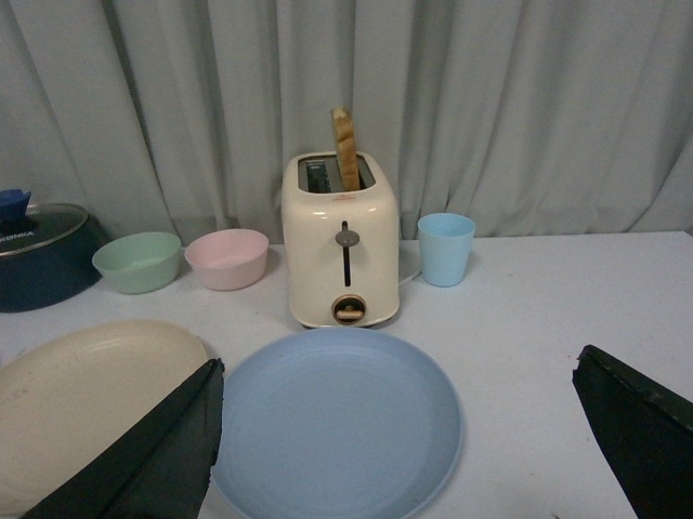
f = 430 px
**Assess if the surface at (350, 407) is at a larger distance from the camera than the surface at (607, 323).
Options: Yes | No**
No

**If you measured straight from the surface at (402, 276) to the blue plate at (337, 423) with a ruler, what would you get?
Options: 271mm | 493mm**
271mm

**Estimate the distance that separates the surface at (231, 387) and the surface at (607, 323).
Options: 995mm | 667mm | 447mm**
447mm

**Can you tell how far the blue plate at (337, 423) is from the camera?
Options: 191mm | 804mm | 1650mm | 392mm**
392mm

